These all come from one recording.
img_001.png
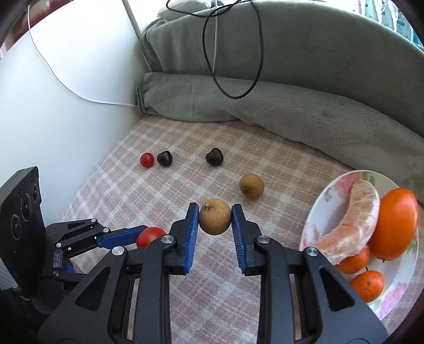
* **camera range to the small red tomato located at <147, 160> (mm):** 251
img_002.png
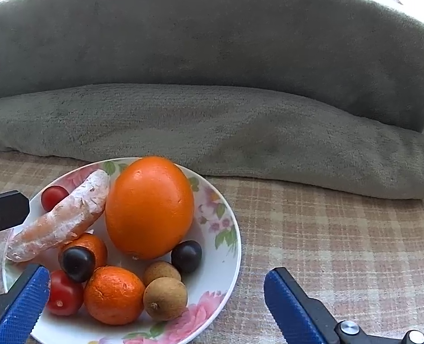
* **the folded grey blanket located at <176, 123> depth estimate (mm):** 275
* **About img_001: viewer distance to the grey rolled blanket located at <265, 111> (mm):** 208
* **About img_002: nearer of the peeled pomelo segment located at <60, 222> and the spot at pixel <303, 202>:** peeled pomelo segment located at <60, 222>
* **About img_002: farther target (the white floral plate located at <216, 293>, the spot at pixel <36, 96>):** spot at pixel <36, 96>
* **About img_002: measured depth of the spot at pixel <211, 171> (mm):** 279
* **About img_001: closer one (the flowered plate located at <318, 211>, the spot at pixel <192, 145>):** flowered plate located at <318, 211>
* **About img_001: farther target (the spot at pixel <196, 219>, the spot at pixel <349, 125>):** spot at pixel <349, 125>
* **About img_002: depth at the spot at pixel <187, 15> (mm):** 231
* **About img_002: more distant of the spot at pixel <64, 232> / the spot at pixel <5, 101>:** spot at pixel <5, 101>
